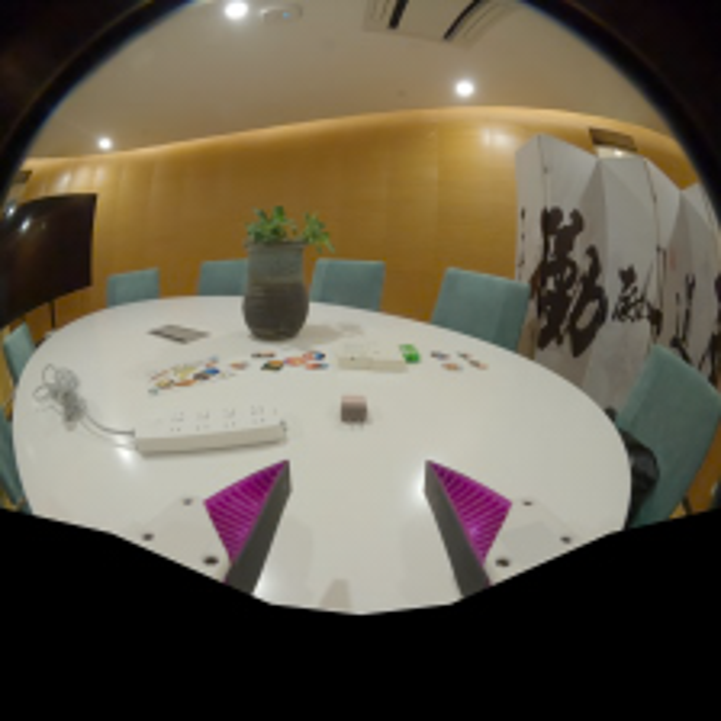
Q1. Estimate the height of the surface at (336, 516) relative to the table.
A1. 0.0 inches.

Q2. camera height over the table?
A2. 9.7 inches.

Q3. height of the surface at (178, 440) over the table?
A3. 1.0 inches.

